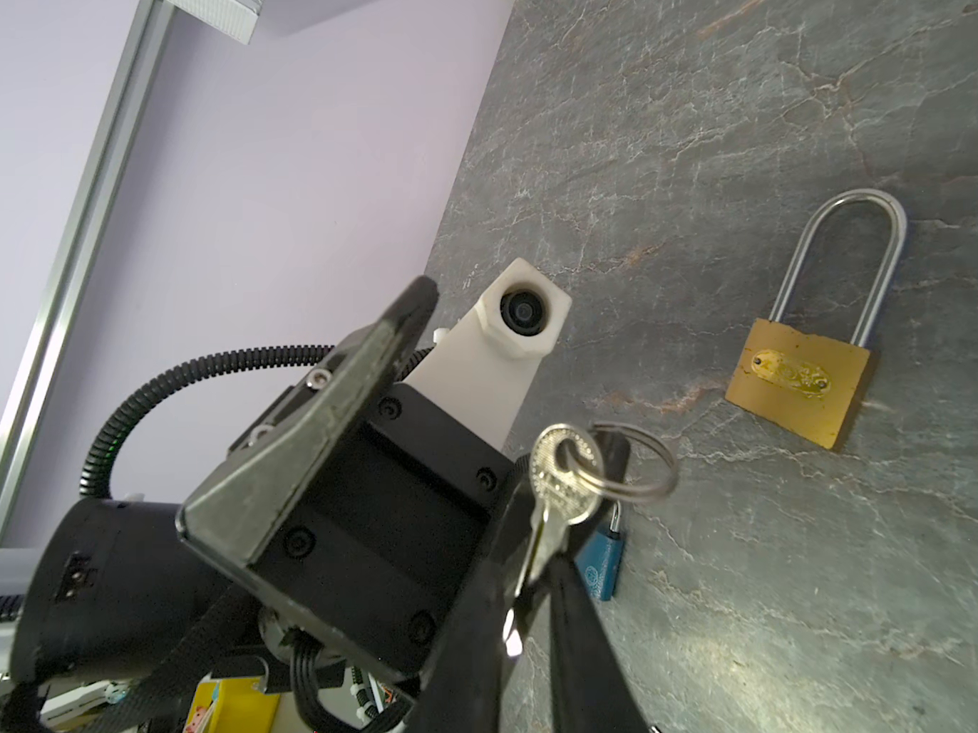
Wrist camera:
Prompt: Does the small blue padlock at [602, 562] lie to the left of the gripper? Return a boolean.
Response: false

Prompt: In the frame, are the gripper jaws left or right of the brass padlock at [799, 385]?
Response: left

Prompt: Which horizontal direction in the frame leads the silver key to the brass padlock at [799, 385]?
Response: right

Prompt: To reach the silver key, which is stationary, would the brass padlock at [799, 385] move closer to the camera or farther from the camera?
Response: closer

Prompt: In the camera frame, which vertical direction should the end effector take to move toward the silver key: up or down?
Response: up

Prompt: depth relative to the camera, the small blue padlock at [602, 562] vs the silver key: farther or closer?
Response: farther

